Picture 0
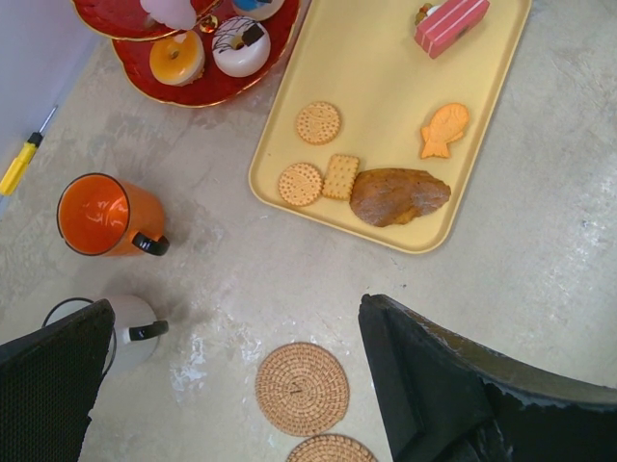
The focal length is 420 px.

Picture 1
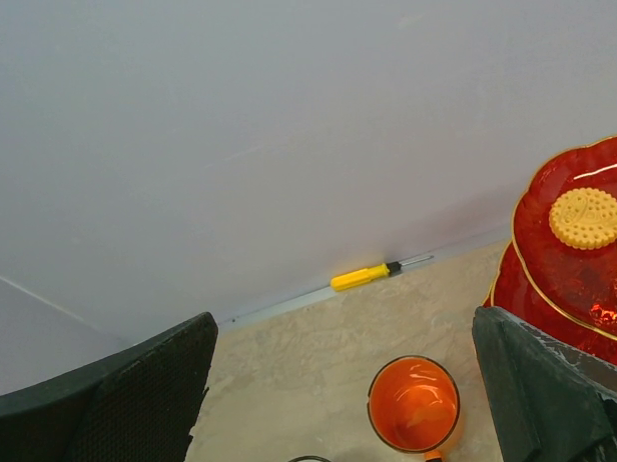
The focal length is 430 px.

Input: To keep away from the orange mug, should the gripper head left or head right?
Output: Left.
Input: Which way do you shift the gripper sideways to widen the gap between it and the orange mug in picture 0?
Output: Right.
